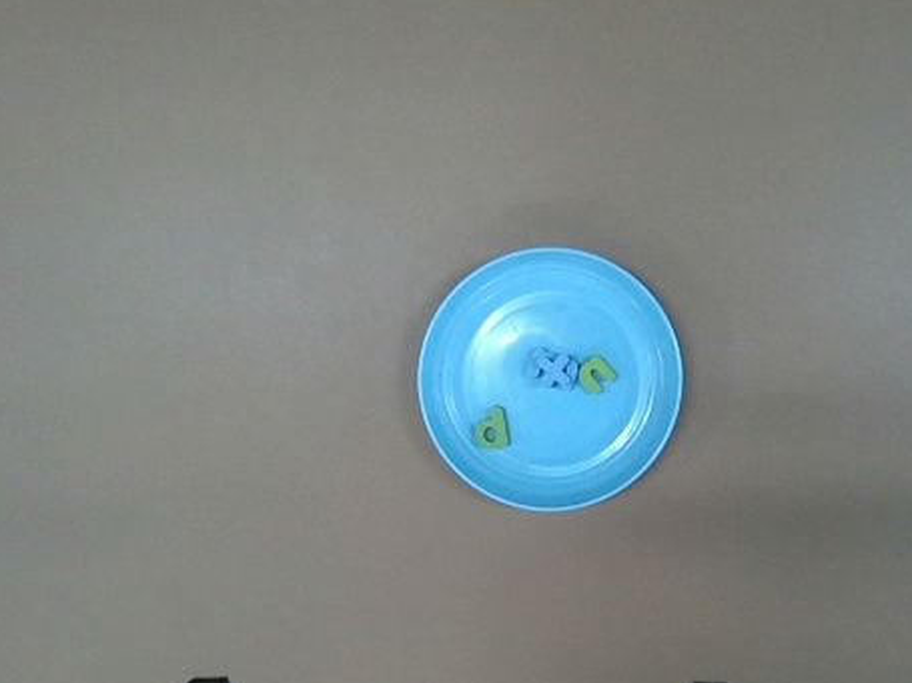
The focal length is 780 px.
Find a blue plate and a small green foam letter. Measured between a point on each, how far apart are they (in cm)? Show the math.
Blue plate: at (550, 363), depth ≈ 60.4 cm
Small green foam letter: at (492, 429), depth ≈ 61.1 cm
Offset in the image plane ≈ 6.8 cm
Depth offset = 61.1 − 60.4 = 0.7 cm
Straight-line distance = √(offset in the image plane² + depth offset²) = √(6.8² + 0.7²) = 6.8 cm
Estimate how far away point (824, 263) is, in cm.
58.6
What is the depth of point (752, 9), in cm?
56.6
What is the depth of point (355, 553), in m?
0.64
